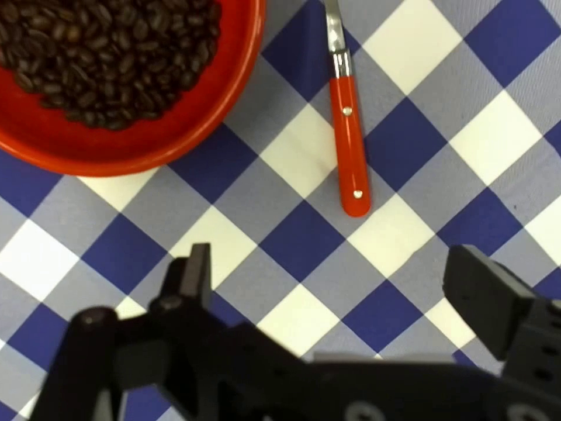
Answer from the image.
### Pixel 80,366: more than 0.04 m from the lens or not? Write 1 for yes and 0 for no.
1

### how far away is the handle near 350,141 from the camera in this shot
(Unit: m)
It's 0.261 m away.

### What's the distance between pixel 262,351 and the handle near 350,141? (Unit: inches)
Approximately 7.5 in.

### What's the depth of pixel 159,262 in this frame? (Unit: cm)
28.1 cm or so.

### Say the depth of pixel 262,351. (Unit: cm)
Approximately 9.0 cm.

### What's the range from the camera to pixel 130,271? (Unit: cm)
Roughly 28.1 cm from the viewpoint.

